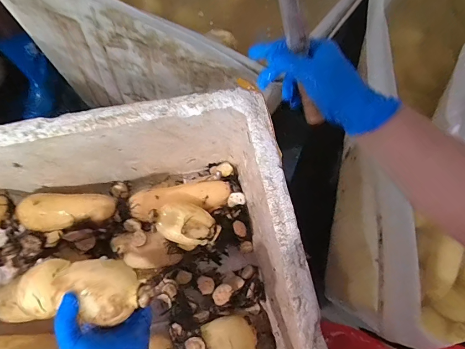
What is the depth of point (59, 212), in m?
0.559
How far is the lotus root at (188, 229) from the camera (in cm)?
56.2
